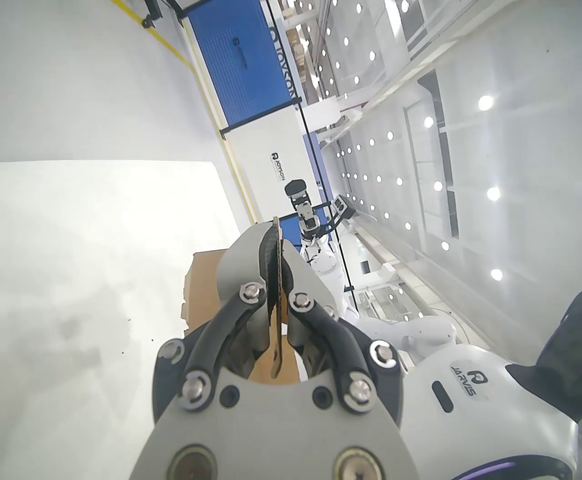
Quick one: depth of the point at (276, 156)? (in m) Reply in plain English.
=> The image puts the point at (276, 156) at a depth of 3.07 m.
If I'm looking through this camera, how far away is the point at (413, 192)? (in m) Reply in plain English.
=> The camera sees the point at (413, 192) at a depth of 5.63 m.
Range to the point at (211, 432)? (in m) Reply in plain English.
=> The z-distance from the camera to the point at (211, 432) is 0.05 m.
